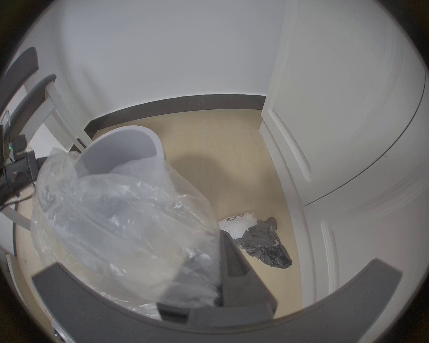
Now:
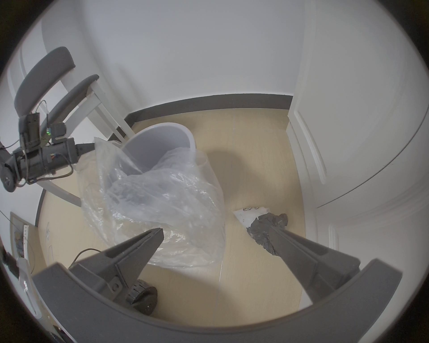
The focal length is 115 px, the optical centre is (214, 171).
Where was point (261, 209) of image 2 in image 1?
[246, 217]
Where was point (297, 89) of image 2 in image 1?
[271, 89]
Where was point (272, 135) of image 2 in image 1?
[246, 136]
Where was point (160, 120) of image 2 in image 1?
[124, 126]
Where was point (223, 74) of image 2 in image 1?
[193, 74]
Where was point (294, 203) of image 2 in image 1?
[278, 204]
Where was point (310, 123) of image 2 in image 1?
[287, 120]
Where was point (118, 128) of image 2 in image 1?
[78, 137]
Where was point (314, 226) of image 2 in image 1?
[302, 224]
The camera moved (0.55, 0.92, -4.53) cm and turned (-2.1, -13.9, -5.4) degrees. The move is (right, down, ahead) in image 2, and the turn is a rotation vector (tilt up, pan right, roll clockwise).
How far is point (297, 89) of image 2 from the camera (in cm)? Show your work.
Match in image 1: (271, 89)
Lens distortion: too large to triangulate
Depth ≈ 30.2 cm
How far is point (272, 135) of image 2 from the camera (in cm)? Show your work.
Match in image 1: (246, 136)
Lens distortion: too large to triangulate
Depth ≈ 49.4 cm
